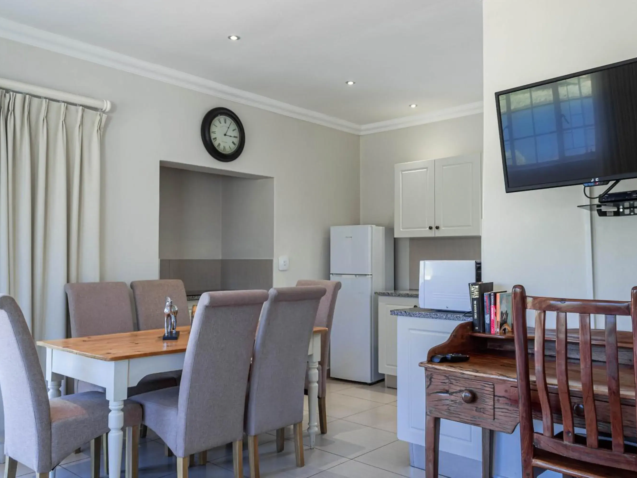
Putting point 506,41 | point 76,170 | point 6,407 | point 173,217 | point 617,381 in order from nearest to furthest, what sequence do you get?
point 617,381 → point 6,407 → point 506,41 → point 76,170 → point 173,217

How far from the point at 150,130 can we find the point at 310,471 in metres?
2.62

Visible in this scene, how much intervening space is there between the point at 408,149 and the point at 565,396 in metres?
3.95

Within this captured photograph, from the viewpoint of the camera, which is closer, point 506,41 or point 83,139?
point 506,41

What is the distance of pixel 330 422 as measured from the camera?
3903 millimetres

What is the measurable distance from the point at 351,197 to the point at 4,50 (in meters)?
3.38

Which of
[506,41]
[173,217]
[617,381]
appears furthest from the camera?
[173,217]

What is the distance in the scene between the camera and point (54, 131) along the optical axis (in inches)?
139

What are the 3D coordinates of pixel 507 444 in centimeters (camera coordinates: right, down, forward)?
(92, 100, 265)

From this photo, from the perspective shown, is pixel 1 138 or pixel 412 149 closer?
pixel 1 138

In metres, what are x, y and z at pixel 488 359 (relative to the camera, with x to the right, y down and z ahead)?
(0.77, 0.55, 2.47)

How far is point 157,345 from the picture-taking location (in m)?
2.73

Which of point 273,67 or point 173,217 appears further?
point 173,217

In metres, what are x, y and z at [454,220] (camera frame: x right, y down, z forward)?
(1.19, -0.16, 4.80)

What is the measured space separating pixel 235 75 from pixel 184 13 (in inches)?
42.6

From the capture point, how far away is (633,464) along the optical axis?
1.67 metres

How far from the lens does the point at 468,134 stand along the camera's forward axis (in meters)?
5.03

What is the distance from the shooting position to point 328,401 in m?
4.48

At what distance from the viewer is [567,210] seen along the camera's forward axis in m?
2.70

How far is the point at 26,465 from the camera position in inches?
92.9

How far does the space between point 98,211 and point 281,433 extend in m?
1.87

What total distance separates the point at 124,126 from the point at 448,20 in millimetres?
2317

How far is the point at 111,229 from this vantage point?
3843 millimetres
